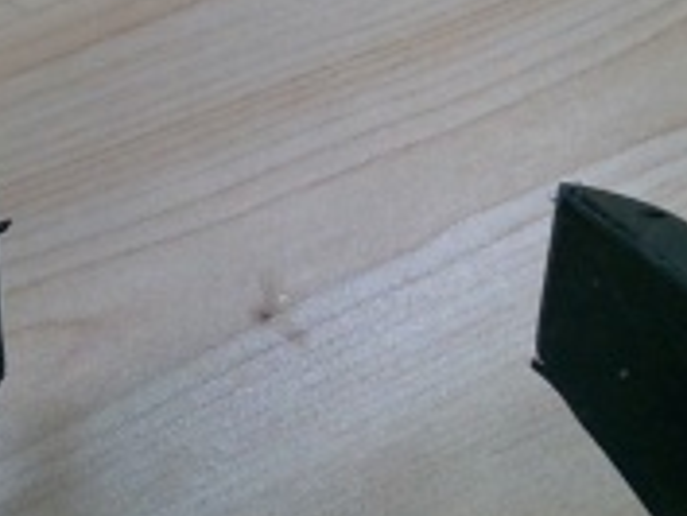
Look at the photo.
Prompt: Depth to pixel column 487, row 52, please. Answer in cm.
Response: 17.6 cm.

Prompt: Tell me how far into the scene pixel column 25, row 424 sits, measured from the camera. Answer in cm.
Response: 12.7 cm.

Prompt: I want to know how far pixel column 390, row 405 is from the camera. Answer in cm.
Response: 14.0 cm.

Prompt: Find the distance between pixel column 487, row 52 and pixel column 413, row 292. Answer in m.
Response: 0.057 m.

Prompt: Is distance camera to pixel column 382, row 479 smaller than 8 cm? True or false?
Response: False.

